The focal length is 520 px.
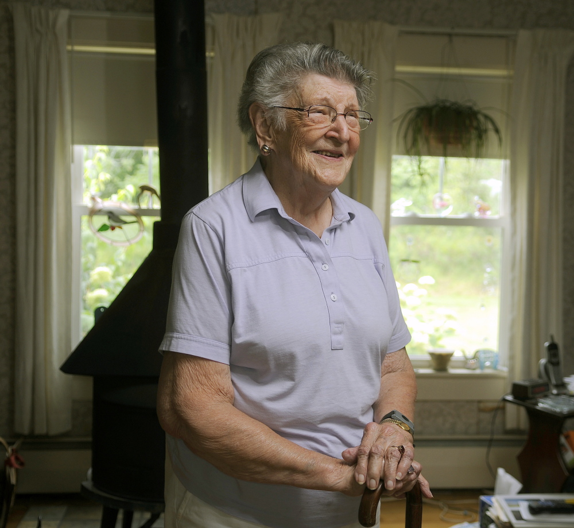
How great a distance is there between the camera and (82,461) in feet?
10.1

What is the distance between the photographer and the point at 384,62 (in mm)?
3125

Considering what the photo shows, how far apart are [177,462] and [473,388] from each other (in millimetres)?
2638

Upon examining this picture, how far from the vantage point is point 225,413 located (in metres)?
0.95

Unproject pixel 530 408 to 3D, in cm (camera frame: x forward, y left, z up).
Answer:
(270, -127, -75)

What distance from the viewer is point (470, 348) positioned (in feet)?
11.4

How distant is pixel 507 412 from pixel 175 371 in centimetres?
285

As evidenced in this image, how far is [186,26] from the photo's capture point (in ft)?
7.06

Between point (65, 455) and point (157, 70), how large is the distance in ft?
7.45

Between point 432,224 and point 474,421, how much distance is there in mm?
1294

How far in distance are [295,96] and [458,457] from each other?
2901 mm

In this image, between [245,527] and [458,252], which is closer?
[245,527]

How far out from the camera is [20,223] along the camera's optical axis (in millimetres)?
2971

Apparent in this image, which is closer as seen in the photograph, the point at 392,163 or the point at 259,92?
the point at 259,92

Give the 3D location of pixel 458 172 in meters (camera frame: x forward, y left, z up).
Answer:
(3.38, -1.12, 0.60)

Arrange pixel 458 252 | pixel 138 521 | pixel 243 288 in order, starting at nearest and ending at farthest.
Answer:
pixel 243 288, pixel 138 521, pixel 458 252

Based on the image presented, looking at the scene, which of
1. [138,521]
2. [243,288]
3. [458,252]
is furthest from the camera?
[458,252]

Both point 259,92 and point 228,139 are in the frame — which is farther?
point 228,139

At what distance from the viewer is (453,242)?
344 cm

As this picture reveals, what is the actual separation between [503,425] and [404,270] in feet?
3.84

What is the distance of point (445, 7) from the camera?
3.27m

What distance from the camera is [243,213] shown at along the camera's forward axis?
1.04 m

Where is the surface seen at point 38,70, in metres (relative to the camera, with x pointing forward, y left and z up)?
(2.94, 1.41, 1.09)
